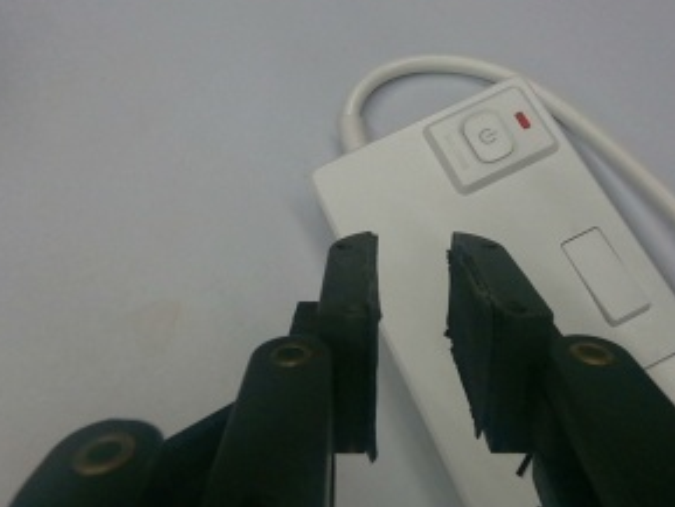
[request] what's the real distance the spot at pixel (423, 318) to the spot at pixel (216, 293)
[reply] I get 8.3 cm.
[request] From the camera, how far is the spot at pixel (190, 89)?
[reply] Roughly 22.5 cm from the viewpoint.
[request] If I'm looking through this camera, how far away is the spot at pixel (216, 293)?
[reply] Around 19.6 cm.
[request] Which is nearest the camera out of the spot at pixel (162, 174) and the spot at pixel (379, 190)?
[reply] the spot at pixel (379, 190)
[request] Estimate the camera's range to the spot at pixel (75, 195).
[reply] Close to 21.7 cm.
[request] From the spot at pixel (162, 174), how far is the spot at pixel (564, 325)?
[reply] Best guess: 16.4 cm.
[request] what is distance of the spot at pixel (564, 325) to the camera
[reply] About 15.0 cm from the camera.
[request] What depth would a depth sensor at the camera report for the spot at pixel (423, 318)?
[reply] That's 15.8 cm.
